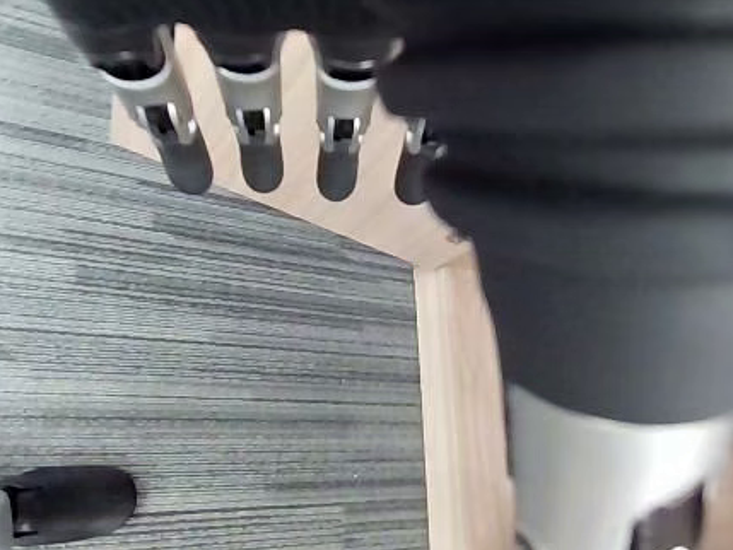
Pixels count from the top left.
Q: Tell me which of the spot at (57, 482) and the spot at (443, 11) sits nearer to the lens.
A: the spot at (443, 11)
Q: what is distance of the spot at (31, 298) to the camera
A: 0.500 m
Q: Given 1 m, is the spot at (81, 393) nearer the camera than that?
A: yes
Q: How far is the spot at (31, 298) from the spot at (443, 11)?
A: 0.569 m
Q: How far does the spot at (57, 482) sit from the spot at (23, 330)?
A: 0.152 m
